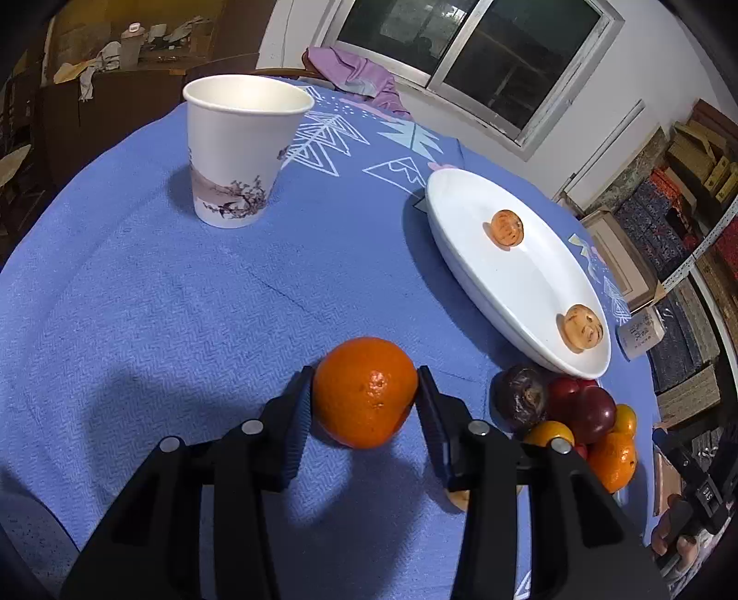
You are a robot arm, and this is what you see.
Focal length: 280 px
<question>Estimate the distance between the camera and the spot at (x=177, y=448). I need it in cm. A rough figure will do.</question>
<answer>6 cm</answer>
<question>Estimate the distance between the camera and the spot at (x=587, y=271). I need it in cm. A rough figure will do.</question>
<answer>40 cm</answer>
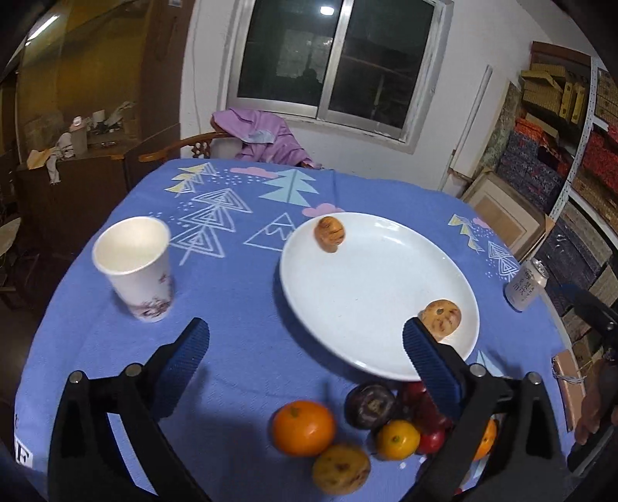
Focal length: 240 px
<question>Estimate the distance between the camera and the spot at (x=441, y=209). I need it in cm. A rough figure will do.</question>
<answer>52 cm</answer>
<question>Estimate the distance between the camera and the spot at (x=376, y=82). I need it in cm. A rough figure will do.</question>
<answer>109 cm</answer>
